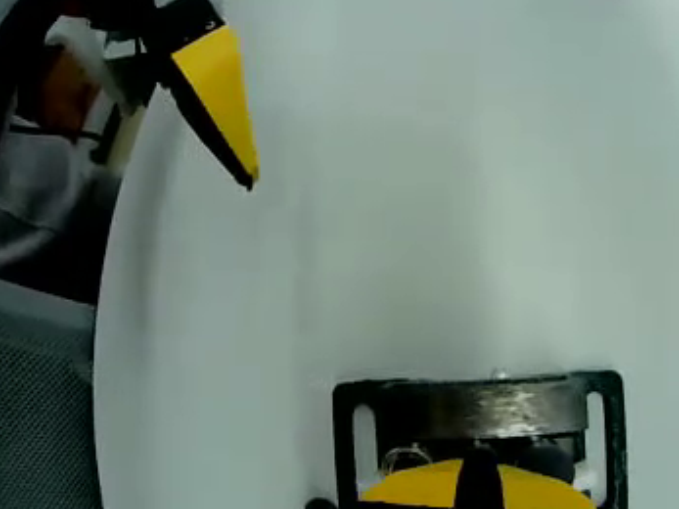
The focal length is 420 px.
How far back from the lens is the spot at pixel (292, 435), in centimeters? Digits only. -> 19.4
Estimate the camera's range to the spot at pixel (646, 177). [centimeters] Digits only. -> 17.9
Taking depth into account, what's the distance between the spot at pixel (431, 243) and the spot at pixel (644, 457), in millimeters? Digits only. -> 153
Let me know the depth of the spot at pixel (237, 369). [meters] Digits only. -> 0.213
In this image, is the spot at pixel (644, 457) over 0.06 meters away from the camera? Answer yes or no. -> yes
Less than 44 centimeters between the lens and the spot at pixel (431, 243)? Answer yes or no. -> yes
